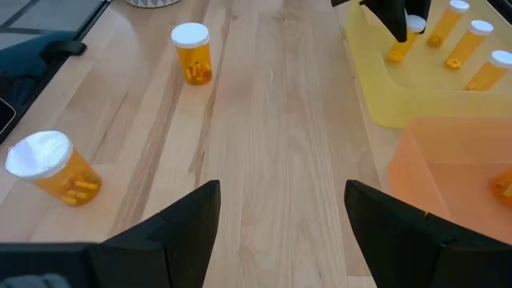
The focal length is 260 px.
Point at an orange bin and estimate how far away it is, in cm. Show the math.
Location: (452, 156)
Opposite edges: (390, 180), (491, 180)
Apparent span = 491 - 390 = 101 px
Real span ~ 11.0 cm
Depth = focal length * real span / apparent span = 260 * 11.0 / 101 = 28.3 cm
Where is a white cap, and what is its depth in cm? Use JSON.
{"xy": [40, 154], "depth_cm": 20.6}
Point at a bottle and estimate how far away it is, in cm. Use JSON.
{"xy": [481, 29], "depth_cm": 32.8}
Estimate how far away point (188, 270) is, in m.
0.07
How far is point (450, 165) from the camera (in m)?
0.28
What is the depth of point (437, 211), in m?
0.19
